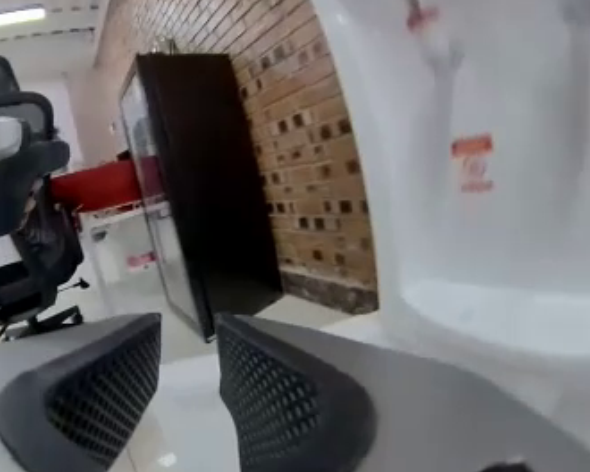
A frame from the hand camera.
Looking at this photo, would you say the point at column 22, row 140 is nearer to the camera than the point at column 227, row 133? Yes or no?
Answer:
yes
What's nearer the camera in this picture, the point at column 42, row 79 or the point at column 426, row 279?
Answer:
The point at column 426, row 279 is closest.
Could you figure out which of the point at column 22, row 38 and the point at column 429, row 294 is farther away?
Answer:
The farther one is the point at column 22, row 38.
